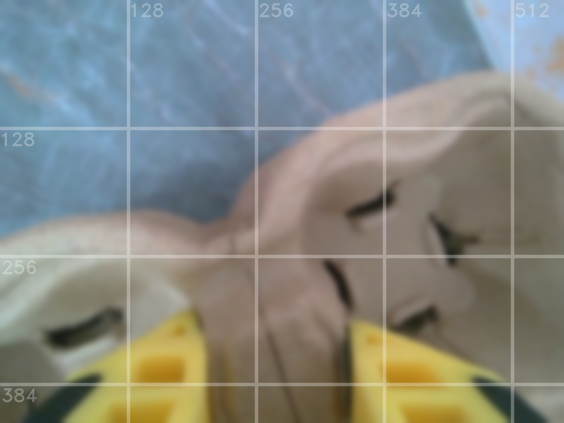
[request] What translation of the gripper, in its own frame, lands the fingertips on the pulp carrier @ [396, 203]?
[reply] right 0.039 meters / up 0.021 meters / forward 0.042 meters
